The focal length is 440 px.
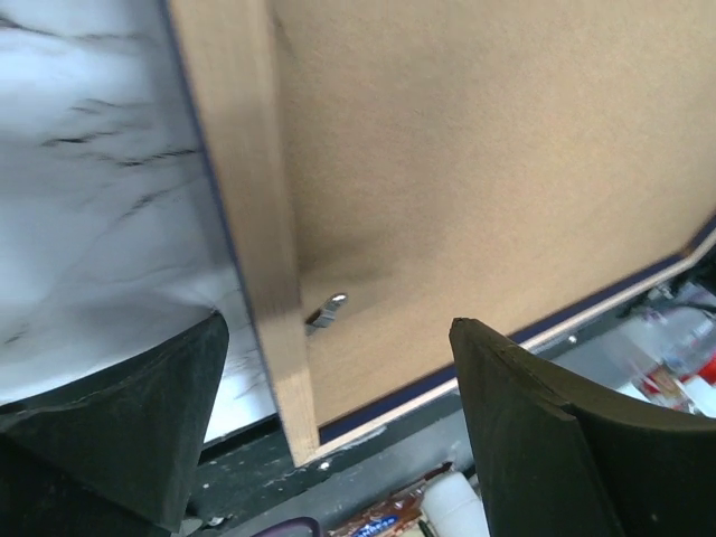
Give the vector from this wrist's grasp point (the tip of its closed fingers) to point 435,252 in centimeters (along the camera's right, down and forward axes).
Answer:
(3.7, -2.8, 3.2)

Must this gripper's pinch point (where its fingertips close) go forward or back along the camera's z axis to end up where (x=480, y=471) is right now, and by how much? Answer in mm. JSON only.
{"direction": "back", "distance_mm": 31}

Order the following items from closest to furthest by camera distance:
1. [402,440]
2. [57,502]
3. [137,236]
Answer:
[57,502] < [137,236] < [402,440]

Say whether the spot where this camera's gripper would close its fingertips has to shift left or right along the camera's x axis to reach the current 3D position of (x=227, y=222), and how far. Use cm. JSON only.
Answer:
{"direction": "left", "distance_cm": 2.6}

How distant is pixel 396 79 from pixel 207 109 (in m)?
0.052

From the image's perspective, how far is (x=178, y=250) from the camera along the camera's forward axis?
0.120 meters

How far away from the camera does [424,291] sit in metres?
0.201

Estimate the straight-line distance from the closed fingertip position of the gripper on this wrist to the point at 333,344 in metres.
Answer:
0.047

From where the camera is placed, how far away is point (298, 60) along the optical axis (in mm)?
96

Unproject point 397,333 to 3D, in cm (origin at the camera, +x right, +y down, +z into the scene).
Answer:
(1.8, 3.0, 21.9)

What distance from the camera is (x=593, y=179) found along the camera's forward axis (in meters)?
0.202

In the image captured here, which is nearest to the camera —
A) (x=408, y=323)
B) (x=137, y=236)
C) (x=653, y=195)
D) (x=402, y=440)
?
(x=137, y=236)

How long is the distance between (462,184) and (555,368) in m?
0.080

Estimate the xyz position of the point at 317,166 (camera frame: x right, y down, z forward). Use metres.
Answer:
(-0.012, -0.029, 0.120)

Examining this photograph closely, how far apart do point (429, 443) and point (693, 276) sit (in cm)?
30.5

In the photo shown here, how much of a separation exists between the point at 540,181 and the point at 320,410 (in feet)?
0.523

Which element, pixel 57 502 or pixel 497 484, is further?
pixel 497 484

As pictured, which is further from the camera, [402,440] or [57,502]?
[402,440]

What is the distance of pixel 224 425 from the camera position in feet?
0.672

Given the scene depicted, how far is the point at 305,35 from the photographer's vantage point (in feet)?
0.304

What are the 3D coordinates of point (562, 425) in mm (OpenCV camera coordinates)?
(34, 25, 73)

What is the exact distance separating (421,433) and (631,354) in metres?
0.407

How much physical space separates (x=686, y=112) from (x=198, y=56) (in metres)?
0.220

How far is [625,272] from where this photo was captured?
34.2 cm

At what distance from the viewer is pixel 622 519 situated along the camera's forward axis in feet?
0.202

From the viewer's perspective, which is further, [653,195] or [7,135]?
[653,195]

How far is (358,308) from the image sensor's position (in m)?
0.183
